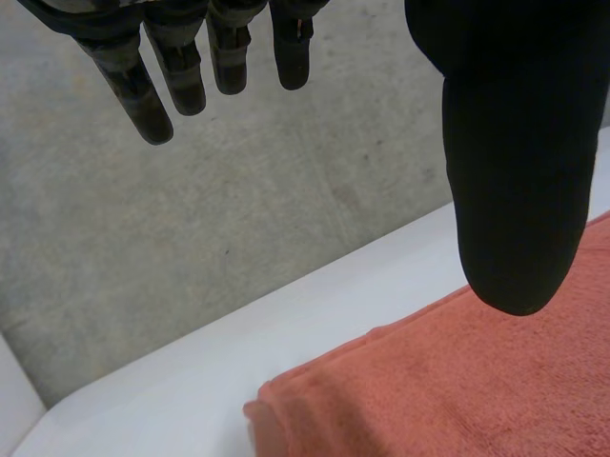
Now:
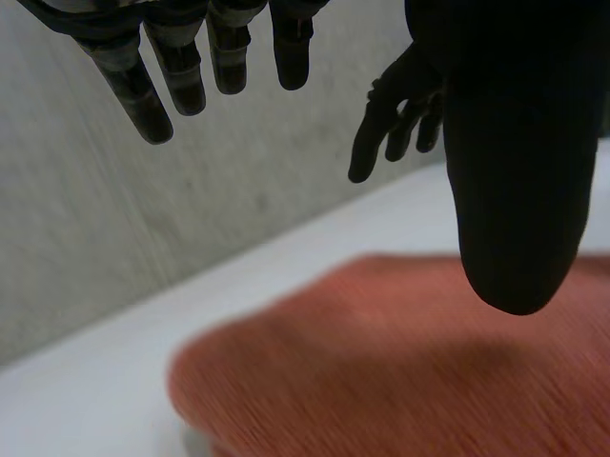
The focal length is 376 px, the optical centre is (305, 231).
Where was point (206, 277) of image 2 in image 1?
[385, 241]
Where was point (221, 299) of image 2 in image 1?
[415, 254]
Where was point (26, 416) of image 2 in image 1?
[287, 333]
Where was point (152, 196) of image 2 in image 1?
[338, 171]
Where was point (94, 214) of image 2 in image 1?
[295, 188]
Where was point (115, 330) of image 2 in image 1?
[321, 282]
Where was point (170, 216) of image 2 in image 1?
[352, 188]
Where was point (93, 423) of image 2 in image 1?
[351, 335]
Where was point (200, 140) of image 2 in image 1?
[375, 119]
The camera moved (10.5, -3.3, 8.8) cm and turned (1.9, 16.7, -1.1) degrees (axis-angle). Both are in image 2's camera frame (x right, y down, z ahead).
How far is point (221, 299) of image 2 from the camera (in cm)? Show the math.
Same point in image 1: (415, 254)
Lens distortion: small
With the camera's turn undone = (415, 254) rotated by (-1.9, -16.7, 1.1) degrees = (302, 266)
Disparity in x = 302 − 221 = 81 px
Pixels from centre = 302 − 305 = -3 px
Depth = (focal length × move right − pixels from centre × move ahead) ÷ disparity = (376 × 10.5 − (-3) × 8.8) ÷ 81 = (3948 − (-26.4)) ÷ 81 = 3974.4 ÷ 81 = 49.1 cm
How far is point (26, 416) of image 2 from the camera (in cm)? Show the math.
Same point in image 1: (287, 333)
Lens distortion: small
With the camera's turn undone = (287, 333) rotated by (-1.9, -16.7, 1.1) degrees = (169, 352)
Disparity in x = 169 − 26 = 143 px
Pixels from centre = 169 − 305 = -136 px
Depth = (focal length × move right − pixels from centre × move ahead) ÷ disparity = (376 × 10.5 − (-136) × 8.8) ÷ 143 = (3948 − (-1196.8)) ÷ 143 = 5144.8 ÷ 143 = 36.0 cm
